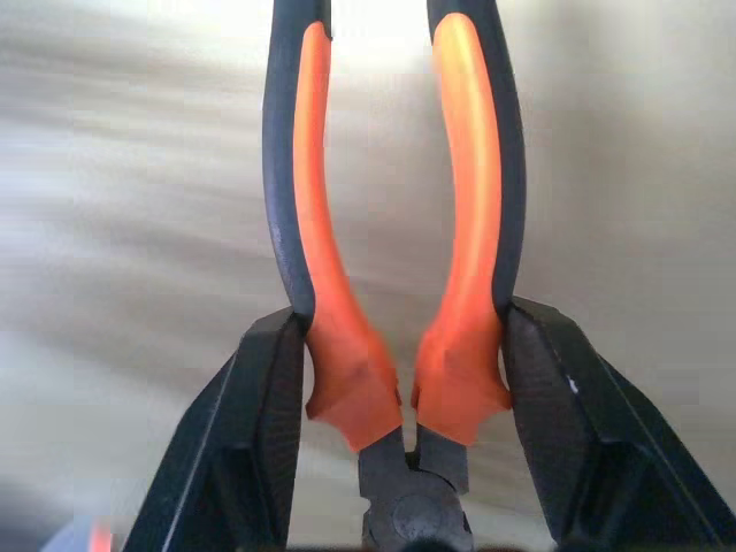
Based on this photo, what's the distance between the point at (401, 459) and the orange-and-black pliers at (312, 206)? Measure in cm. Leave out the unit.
5.3
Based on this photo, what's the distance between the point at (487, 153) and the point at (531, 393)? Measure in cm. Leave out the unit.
4.4
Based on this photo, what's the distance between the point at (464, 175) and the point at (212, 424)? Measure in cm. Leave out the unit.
6.0
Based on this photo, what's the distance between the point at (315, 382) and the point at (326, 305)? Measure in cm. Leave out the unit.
1.5
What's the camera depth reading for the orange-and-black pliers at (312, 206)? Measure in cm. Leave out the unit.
8.4
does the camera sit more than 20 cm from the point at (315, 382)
No.
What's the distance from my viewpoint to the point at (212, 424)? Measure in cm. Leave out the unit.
6.5
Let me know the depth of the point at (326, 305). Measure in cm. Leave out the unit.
8.5
